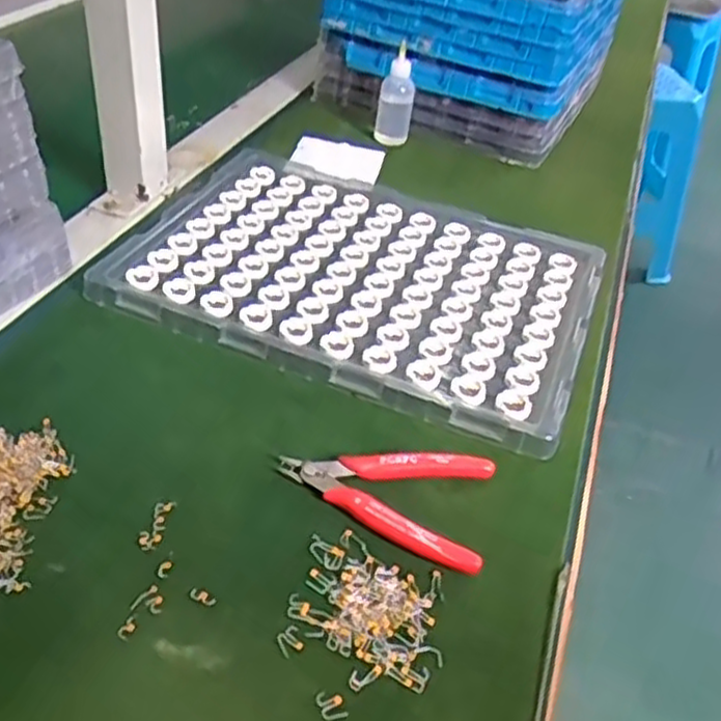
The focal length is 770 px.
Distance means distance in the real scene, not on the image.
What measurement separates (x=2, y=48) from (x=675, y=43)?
2271 mm

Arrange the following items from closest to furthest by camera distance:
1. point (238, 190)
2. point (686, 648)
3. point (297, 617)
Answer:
point (297, 617)
point (238, 190)
point (686, 648)

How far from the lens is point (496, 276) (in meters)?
0.627

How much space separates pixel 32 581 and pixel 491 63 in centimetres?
64.1

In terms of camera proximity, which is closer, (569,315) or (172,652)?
(172,652)

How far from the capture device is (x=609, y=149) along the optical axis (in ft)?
3.889

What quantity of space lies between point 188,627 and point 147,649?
0.021 m

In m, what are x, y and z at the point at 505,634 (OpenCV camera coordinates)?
(0.073, 0.138, 0.393)

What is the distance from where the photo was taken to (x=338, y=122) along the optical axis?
0.853 metres

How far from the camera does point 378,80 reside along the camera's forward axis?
835 millimetres

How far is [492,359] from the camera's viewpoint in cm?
54.3

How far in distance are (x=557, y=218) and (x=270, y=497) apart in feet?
1.756

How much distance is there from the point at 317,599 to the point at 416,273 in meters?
0.298

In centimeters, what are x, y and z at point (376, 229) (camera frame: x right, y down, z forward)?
(1.3, -11.2, 66.1)

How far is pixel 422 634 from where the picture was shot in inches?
15.16

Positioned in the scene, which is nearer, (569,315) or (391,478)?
(391,478)

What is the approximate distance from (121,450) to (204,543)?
8.1cm

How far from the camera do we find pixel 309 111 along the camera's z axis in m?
0.865

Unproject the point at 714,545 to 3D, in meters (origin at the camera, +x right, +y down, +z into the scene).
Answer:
(0.626, 0.327, 1.386)

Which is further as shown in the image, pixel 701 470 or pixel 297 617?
pixel 701 470

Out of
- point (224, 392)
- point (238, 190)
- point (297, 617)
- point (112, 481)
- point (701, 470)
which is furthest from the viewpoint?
point (701, 470)

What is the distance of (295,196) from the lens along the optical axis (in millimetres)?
687

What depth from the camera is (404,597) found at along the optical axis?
399 mm
